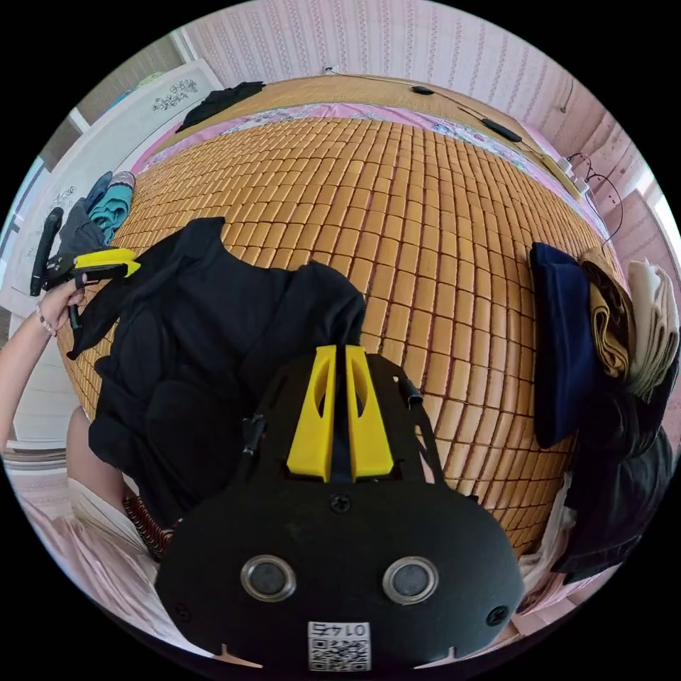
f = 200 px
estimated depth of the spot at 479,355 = 7.2 in
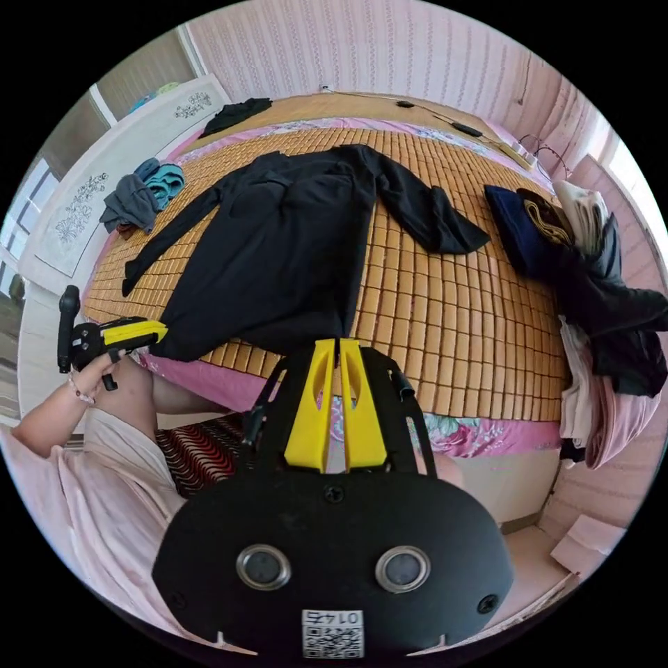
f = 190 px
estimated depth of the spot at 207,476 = 10.8 in
